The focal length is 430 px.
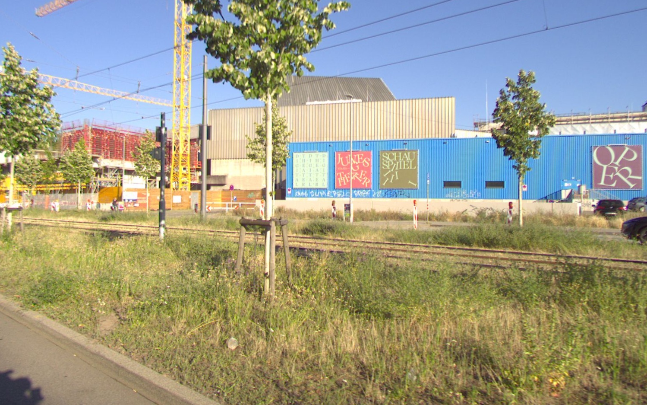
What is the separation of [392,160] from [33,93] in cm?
4147

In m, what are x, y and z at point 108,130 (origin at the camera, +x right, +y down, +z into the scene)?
(-33.21, -10.78, 64.12)

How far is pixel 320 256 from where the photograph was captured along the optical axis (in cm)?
1093

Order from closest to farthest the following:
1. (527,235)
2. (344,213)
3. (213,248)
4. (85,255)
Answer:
(213,248) < (85,255) < (527,235) < (344,213)

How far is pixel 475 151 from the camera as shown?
48494 mm

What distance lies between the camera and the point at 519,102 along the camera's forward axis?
50.1 feet

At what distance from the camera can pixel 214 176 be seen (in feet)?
252

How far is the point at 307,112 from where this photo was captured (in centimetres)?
7277

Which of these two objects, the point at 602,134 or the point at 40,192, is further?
the point at 40,192

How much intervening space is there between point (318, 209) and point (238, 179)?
4082cm

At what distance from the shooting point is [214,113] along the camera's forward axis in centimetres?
7654

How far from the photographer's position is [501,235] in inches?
509

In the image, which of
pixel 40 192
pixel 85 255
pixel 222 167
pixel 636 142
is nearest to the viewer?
pixel 85 255

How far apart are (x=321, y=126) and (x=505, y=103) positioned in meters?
58.1

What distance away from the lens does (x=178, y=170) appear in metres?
69.9

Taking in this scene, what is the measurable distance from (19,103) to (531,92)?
666 inches

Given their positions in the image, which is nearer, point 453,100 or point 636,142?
point 636,142

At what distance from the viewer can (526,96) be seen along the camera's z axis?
50.0ft

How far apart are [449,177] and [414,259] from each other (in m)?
40.9

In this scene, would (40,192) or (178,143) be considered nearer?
(40,192)

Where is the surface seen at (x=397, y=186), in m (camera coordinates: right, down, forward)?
(8.47, -1.84, 50.24)

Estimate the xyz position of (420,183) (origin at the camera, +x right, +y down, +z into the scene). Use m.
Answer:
(10.95, -2.12, 49.76)

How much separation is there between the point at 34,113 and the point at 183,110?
2423 inches
